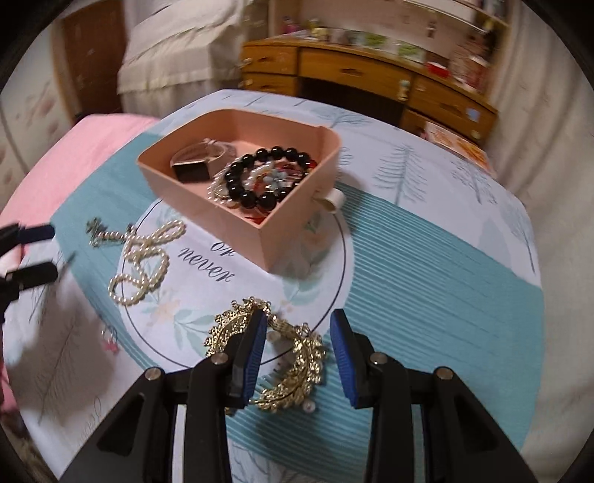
Question: Along the viewing direction, how far away is pixel column 227, row 76 (centimeters)? Roughly is fine.
Answer: 91 cm

Question: Range to the gold comb seen at column 307, row 360 (centimeters)? Roughly is fine.
Answer: 12 cm

Question: what depth is the pink tray seen at column 293, row 226 at
(Unit: centimeters) Roughly is fine.
Answer: 16 cm

